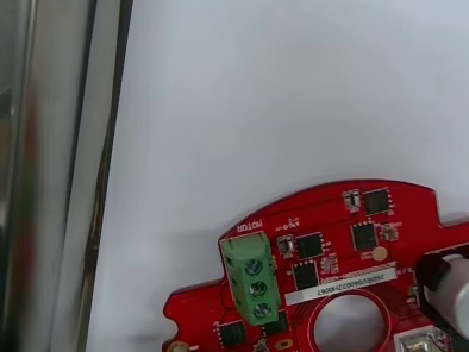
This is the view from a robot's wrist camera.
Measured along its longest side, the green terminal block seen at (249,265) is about 2.0 cm.
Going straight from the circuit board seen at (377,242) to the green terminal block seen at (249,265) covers 3.6 cm.
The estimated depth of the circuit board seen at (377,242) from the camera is 11.4 cm.
